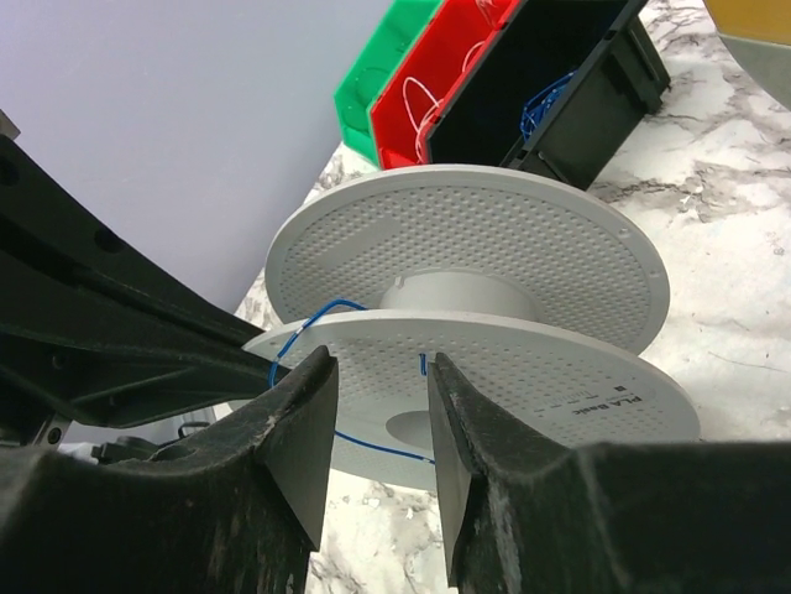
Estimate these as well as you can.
Which way does the grey perforated spool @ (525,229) need to move, left or right, to be horizontally centred in the photo?
1) right 2) left

2) left

Is the gripper's fingertip position short of the red bin @ (465,25) after moving 10 in forward?
1) Yes 2) No

1) Yes

Considering only horizontal position, should the black bin @ (550,37) be moved right or left to be centred in the frame?
1) right 2) left

2) left

versus the grey perforated spool, is the black bin @ (550,37) farther or closer in camera depth?
1) closer 2) farther

2) farther

